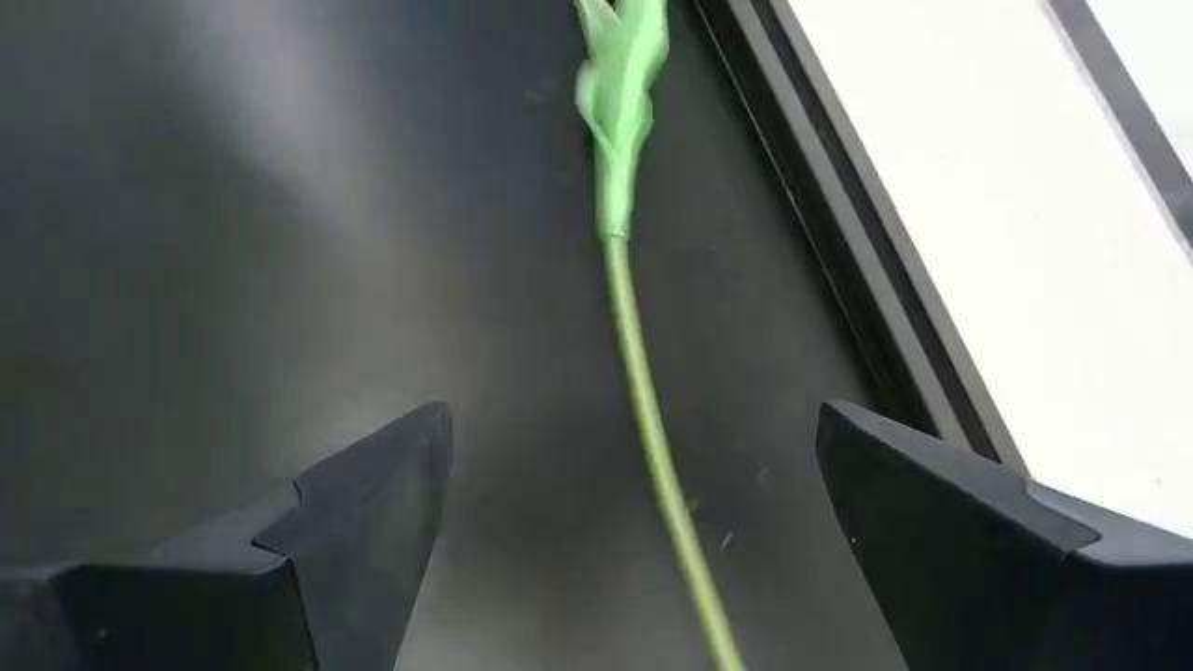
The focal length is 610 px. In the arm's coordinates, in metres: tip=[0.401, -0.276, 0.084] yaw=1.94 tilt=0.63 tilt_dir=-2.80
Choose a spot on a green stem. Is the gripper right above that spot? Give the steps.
Green stem: pixel (673, 506)
Spot straight below the gripper: (623, 460)
Gap right in the picture ≈ 0.014 m
Gap up in the picture ≈ -0.014 m
Picture right, in the arm's axes = (cos(yaw), sin(yaw)) = (cos(1.94), sin(1.94)) = (-0.361, 0.933)
Picture up, in the arm's axes = (-sin(yaw), cos(yaw)) = (-0.933, -0.361)
Move = gap right * picture right + gap up * picture up = 0.014 * (-0.361, 0.933) + (-0.014) * (-0.933, -0.361) = (0.008, 0.018) m
New position = tip + move = (0.401, -0.276) + (0.008, 0.018) = (0.409, -0.258) m
Length of the move = sqrt(0.008^2 + 0.018^2) = 0.01970 m
Lined up (within 0.02 m)? 0.01970 < 0.02, so yes
